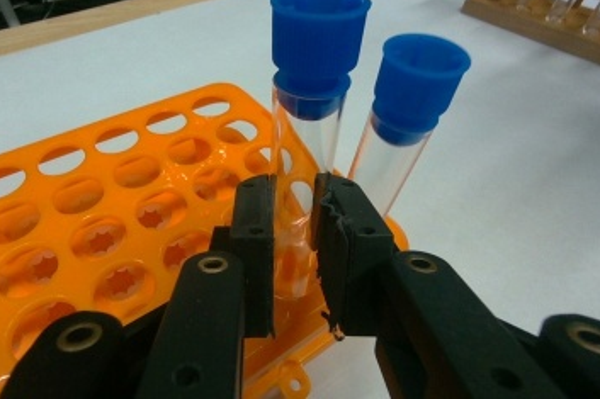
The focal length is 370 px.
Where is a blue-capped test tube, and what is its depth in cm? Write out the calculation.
Position in the image: (425, 63)
Opposite edges: (359, 184), (435, 38)
Span in pixels = √((435 − 359)² + (184 − 38)²) = 165 px
True span ≈ 3.4 cm
Depth = focal length × true span ÷ span in pixels = 370 × 3.4 ÷ 165 = 7.6 cm
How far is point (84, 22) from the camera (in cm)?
37.1
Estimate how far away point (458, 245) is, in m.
0.18
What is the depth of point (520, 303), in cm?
16.2
